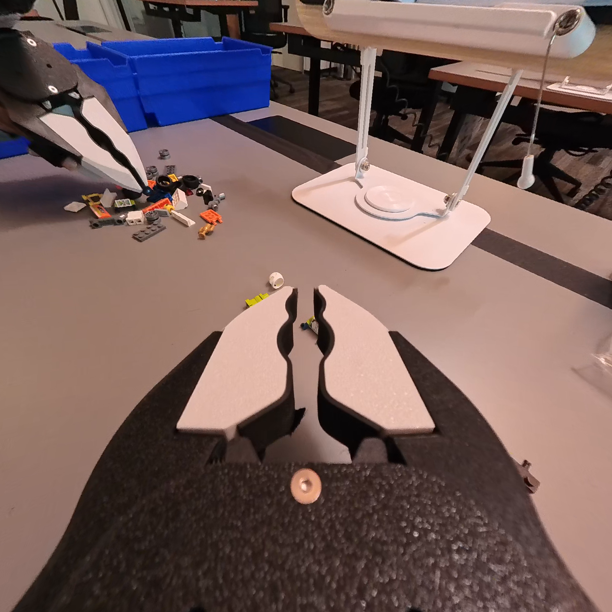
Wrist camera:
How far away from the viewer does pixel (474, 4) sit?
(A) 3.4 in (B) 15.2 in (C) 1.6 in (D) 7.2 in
(D)
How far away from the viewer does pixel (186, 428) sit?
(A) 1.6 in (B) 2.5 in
(B)
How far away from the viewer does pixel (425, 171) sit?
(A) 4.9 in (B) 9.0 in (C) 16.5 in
(C)
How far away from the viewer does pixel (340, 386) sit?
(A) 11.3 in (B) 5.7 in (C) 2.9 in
(C)
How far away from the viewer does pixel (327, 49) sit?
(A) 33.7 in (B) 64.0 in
(B)
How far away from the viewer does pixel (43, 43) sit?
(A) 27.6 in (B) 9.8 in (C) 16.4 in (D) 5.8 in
(B)
